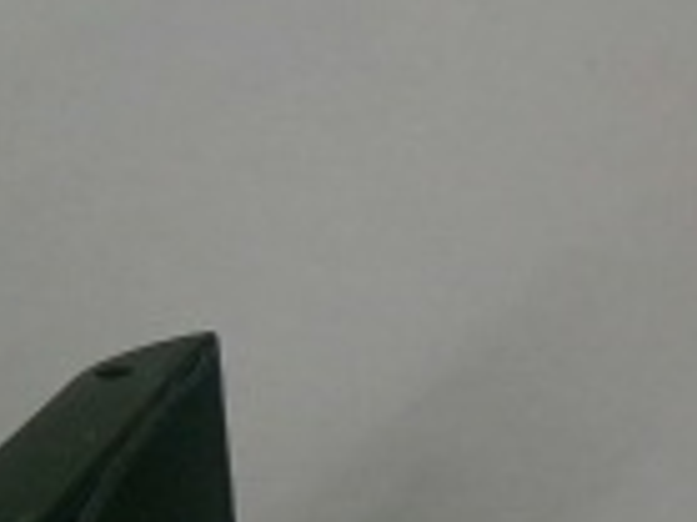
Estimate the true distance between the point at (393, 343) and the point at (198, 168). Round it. Roughly 4 centimeters.
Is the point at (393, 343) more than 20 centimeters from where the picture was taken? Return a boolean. false
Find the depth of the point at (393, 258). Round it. Roughly 17 centimeters from the viewpoint.
